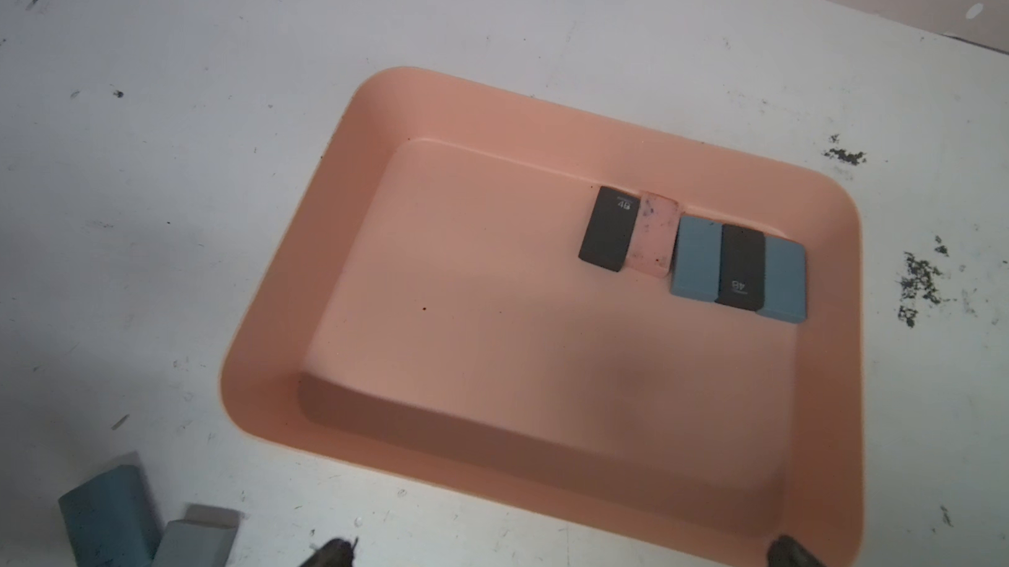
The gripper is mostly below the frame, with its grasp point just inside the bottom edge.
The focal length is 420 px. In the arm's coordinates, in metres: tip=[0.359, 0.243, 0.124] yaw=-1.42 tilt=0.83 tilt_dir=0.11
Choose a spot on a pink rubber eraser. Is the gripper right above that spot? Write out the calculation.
Pink rubber eraser: pixel (653, 237)
Going straight down, the gripper lands at: (552, 527)
Error right in the picture ≈ 0.055 m
Error up in the picture ≈ 0.140 m
Picture right, in the arm's axes = (cos(yaw), sin(yaw)) = (cos(-1.42), sin(-1.42)) = (0.150, -0.989)
Picture up, in the arm's axes = (-sin(yaw), cos(yaw)) = (0.989, 0.150)
Move = error right * picture right + error up * picture up = 0.055 * (0.150, -0.989) + 0.140 * (0.989, 0.150) = (0.147, -0.033) m
Target = tip + move = (0.359, 0.243) + (0.147, -0.033) = (0.506, 0.210) m
Distance to move = sqrt(0.147^2 + (-0.033)^2) = 0.151 m
Lined up (within 0.02 m)? 0.151 >= 0.02, so no
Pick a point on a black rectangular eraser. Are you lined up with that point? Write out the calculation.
Black rectangular eraser: pixel (616, 206)
Going straight down, the gripper lands at: (552, 527)
Error right in the picture ≈ 0.034 m
Error up in the picture ≈ 0.159 m
Picture right, in the arm's axes = (cos(yaw), sin(yaw)) = (cos(-1.42), sin(-1.42)) = (0.150, -0.989)
Picture up, in the arm's axes = (-sin(yaw), cos(yaw)) = (0.989, 0.150)
Move = error right * picture right + error up * picture up = 0.034 * (0.150, -0.989) + 0.159 * (0.989, 0.150) = (0.162, -0.010) m
Target = tip + move = (0.359, 0.243) + (0.162, -0.010) = (0.521, 0.233) m
Distance to move = sqrt(0.162^2 + (-0.010)^2) = 0.162 m
Lined up (within 0.02 m)? 0.162 >= 0.02, so no
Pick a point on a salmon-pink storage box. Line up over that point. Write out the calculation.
Salmon-pink storage box: pixel (439, 353)
Going straight down, the gripper lands at: (552, 527)
Error right in the picture ≈ -0.060 m
Error up in the picture ≈ 0.077 m
Picture right, in the arm's axes = (cos(yaw), sin(yaw)) = (cos(-1.42), sin(-1.42)) = (0.150, -0.989)
Picture up, in the arm's axes = (-sin(yaw), cos(yaw)) = (0.989, 0.150)
Move = error right * picture right + error up * picture up = -0.060 * (0.150, -0.989) + 0.077 * (0.989, 0.150) = (0.067, 0.071) m
Target = tip + move = (0.359, 0.243) + (0.067, 0.071) = (0.426, 0.314) m
Distance to move = sqrt(0.067^2 + 0.071^2) = 0.098 m
Lined up before moving (within 0.02 m)? 0.098 >= 0.02, so no
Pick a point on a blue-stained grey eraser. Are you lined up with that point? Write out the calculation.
Blue-stained grey eraser: pixel (113, 533)
Going straight down, the gripper lands at: (552, 527)
Error right in the picture ≈ -0.185 m
Error up in the picture ≈ -0.002 m
Picture right, in the arm's axes = (cos(yaw), sin(yaw)) = (cos(-1.42), sin(-1.42)) = (0.150, -0.989)
Picture up, in the arm's axes = (-sin(yaw), cos(yaw)) = (0.989, 0.150)
Move = error right * picture right + error up * picture up = -0.185 * (0.150, -0.989) + (-0.002) * (0.989, 0.150) = (-0.030, 0.183) m
Target = tip + move = (0.359, 0.243) + (-0.030, 0.183) = (0.329, 0.426) m
Distance to move = sqrt((-0.030)^2 + 0.183^2) = 0.185 m
Lined up (within 0.02 m)? 0.185 >= 0.02, so no
